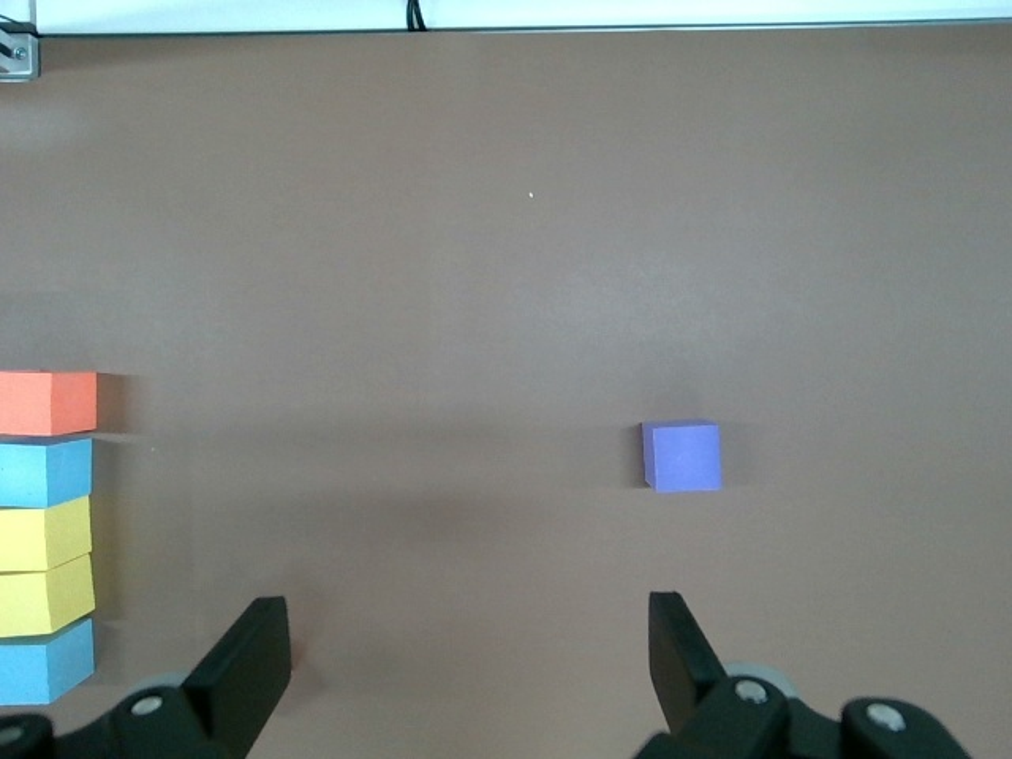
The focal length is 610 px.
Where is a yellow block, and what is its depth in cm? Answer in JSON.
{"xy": [40, 538], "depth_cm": 58.3}
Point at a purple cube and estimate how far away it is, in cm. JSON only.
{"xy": [680, 449], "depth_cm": 55.5}
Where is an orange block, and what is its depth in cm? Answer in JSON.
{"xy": [43, 404], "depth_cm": 57.1}
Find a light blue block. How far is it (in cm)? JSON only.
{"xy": [43, 470], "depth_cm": 58.4}
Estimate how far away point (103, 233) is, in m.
0.63
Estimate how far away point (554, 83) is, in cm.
60.0
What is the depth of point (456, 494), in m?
0.62
